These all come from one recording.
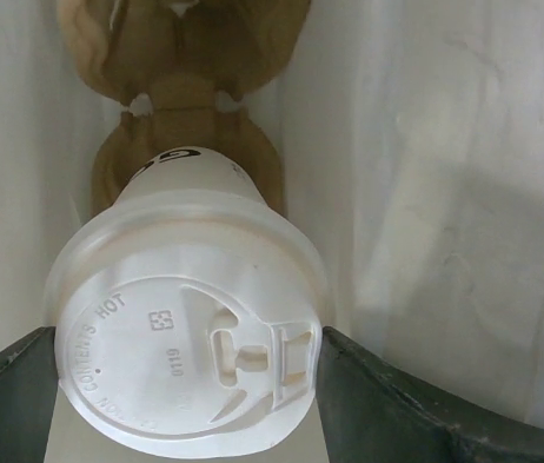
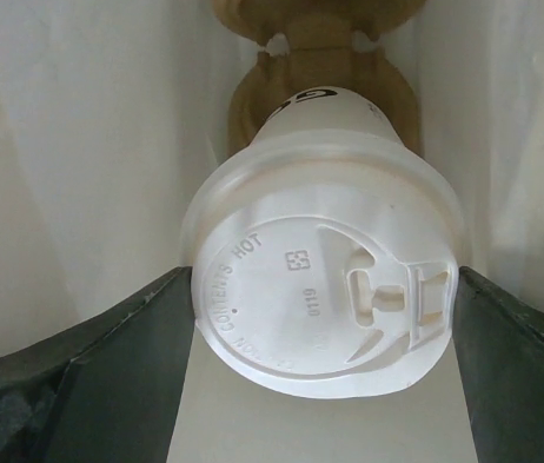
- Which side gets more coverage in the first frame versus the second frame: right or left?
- right
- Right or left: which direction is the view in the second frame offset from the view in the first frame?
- left
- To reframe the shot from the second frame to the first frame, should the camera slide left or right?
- right
